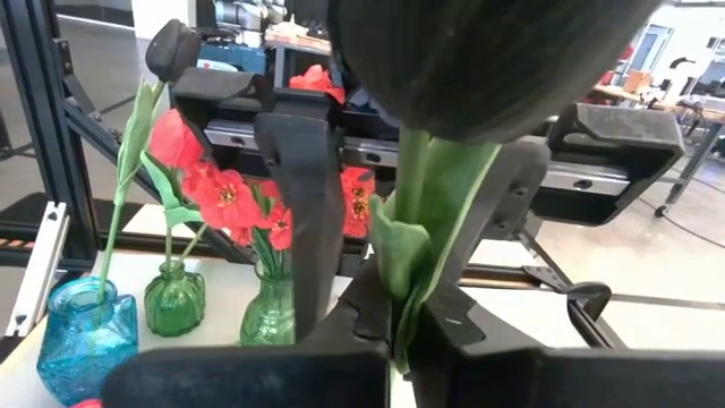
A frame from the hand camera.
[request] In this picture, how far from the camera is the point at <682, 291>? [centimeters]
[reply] around 228.2 cm
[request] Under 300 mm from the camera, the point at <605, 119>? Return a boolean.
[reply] true
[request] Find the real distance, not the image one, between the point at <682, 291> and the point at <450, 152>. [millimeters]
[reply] around 3024 mm
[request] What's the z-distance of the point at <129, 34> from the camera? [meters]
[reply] around 5.112 m
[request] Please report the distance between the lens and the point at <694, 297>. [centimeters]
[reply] around 225.5 cm
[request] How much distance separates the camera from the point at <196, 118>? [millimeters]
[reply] around 151 mm
